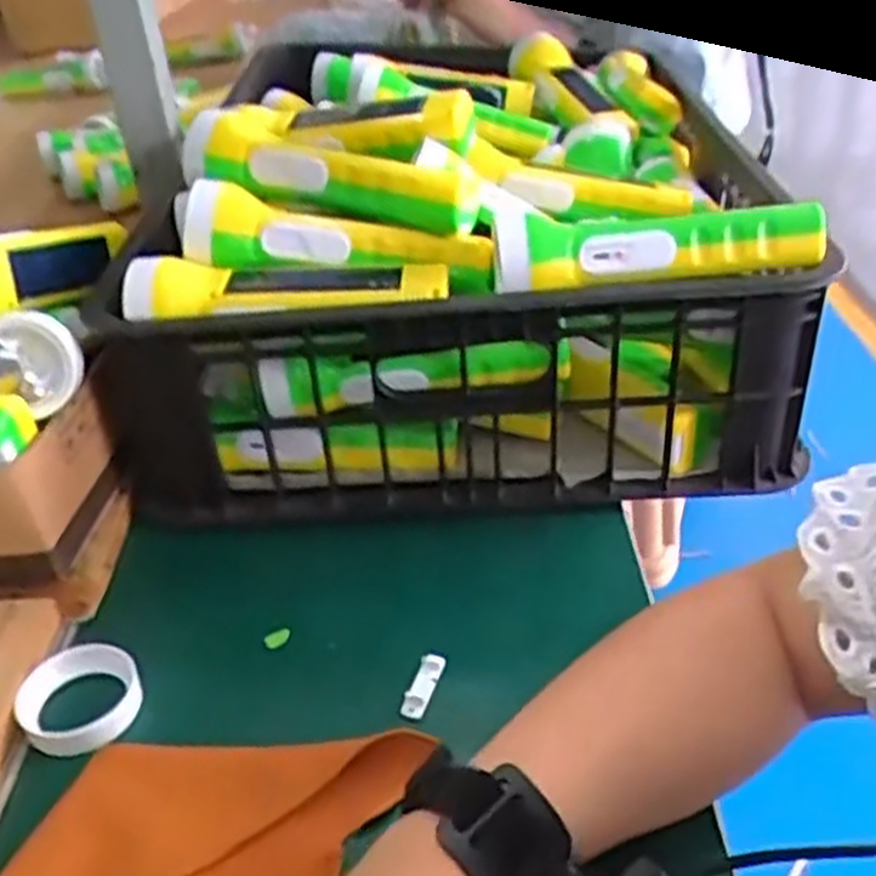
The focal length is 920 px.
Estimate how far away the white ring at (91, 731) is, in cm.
43.5
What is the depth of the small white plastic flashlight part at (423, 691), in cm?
43.4
